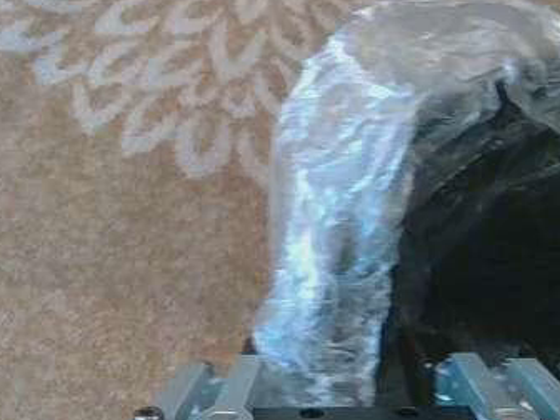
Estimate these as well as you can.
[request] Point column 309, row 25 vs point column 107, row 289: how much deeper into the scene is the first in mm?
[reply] 125 millimeters
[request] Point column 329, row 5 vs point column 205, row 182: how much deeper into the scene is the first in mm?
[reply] 93 millimeters
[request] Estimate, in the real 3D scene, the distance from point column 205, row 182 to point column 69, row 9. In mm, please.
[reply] 193 millimeters
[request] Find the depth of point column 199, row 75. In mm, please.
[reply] 515 millimeters
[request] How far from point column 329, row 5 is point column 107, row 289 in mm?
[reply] 307 millimeters
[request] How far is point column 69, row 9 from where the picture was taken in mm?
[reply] 532 millimeters
